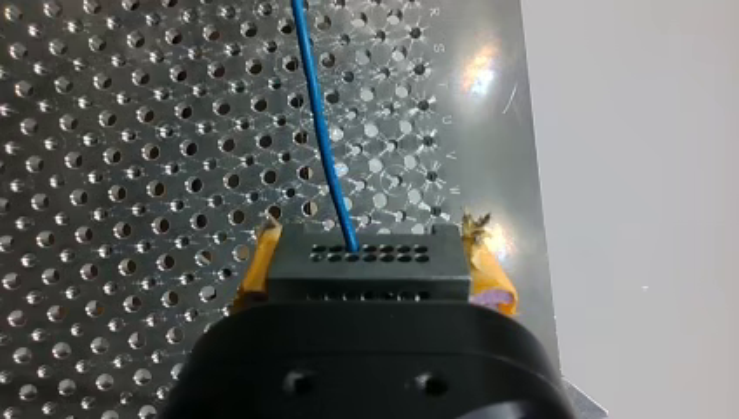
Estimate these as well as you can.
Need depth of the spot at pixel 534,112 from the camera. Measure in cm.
About 31.1 centimetres
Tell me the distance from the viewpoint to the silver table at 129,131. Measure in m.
About 0.287 metres
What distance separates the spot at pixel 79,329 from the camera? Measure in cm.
About 28.6 centimetres
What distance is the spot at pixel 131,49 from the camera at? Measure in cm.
About 28.4 centimetres
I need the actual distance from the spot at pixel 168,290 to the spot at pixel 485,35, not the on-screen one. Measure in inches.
About 9.0 inches
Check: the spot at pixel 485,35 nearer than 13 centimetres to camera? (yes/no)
No
